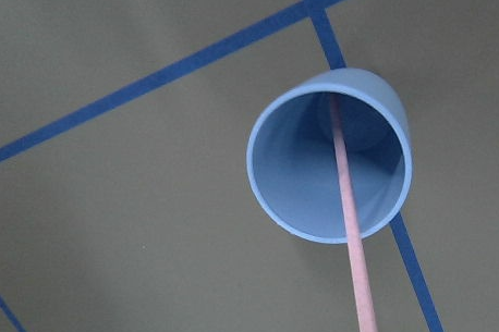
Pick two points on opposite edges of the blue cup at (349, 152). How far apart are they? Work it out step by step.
Real size ~ 7.8 cm
Edge pixels: (250, 179), (409, 137)
Size in pixels = sqrt((409 - 250)**2 + (179 - 137)**2) = 164 px
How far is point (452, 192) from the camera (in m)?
0.34
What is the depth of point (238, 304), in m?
0.42
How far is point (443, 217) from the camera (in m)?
0.34
